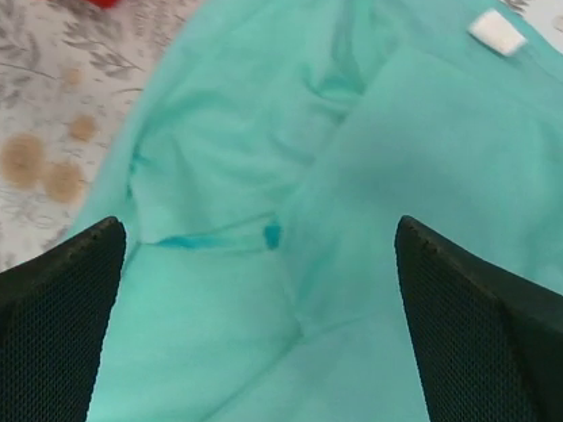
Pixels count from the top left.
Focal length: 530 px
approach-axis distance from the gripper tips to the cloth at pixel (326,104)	144 mm.
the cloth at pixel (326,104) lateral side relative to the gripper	Right.
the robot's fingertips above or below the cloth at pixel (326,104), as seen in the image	Below.
